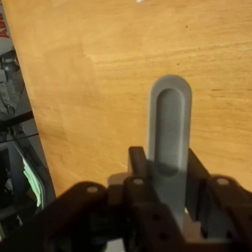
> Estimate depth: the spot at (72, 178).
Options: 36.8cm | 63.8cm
63.8cm
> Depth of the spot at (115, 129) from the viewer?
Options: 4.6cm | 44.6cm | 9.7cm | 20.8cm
44.6cm
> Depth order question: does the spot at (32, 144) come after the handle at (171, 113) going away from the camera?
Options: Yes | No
Yes
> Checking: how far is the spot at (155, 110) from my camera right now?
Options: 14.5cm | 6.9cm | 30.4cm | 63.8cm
14.5cm
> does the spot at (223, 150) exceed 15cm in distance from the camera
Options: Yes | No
Yes
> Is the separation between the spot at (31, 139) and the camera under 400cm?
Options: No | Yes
Yes
